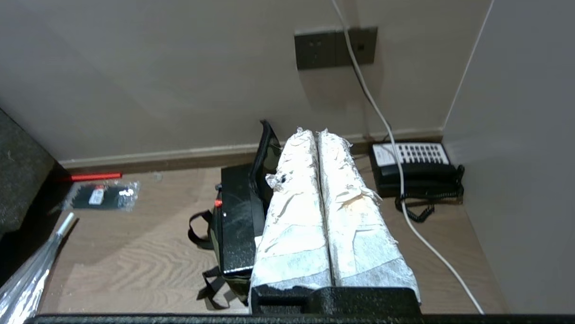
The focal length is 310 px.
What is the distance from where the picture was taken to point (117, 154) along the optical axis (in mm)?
925

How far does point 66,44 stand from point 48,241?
551 mm

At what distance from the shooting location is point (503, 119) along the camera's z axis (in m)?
0.59

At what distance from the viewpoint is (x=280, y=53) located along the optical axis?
66.8 cm

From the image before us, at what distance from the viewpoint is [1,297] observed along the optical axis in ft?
2.43

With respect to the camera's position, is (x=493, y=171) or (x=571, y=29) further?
(x=493, y=171)

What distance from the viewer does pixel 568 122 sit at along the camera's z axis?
1.451 ft

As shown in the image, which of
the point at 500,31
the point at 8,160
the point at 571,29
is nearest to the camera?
the point at 571,29

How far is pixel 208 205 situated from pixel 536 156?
2.467 feet

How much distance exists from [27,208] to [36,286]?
0.655 ft

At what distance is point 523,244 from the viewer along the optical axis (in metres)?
0.57

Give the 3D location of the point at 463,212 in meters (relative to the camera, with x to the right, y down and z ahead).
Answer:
(0.449, 0.129, 0.773)

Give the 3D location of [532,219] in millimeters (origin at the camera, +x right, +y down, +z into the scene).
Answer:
(438, 102, 538)

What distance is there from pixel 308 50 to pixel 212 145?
40.6 cm

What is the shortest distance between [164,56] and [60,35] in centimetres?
20.5

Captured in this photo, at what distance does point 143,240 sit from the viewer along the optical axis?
0.82 meters

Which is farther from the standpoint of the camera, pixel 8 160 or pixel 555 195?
pixel 8 160

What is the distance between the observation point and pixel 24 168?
2.620 ft

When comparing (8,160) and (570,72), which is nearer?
(570,72)

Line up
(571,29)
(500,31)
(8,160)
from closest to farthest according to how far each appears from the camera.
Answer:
(571,29) < (500,31) < (8,160)

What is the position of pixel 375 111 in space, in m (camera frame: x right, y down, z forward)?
(0.233, -0.134, 0.806)

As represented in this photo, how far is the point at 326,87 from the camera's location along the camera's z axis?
744 millimetres

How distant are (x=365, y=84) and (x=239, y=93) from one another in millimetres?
307
